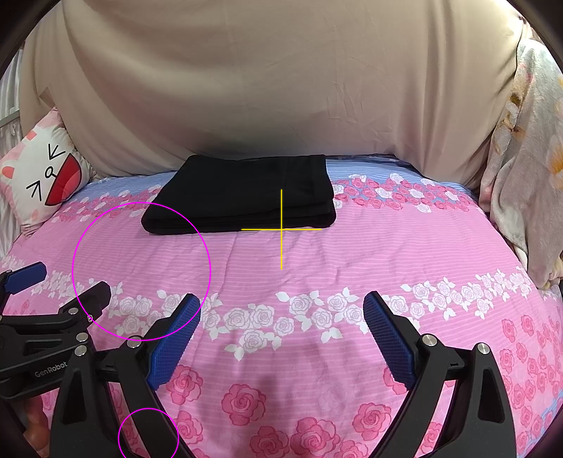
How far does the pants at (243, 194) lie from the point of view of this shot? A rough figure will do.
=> around 12in
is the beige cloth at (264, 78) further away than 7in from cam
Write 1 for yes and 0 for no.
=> 1
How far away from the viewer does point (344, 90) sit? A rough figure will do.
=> around 13in
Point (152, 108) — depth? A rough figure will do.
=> around 13in
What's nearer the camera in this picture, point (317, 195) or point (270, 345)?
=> point (270, 345)
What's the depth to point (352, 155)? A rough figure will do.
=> around 19in
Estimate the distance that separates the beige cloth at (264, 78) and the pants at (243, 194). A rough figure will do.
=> around 9in
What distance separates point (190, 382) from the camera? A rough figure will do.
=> around 6in
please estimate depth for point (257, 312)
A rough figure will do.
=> around 8in
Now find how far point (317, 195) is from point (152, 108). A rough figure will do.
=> around 15in
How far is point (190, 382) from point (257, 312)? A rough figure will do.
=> around 4in
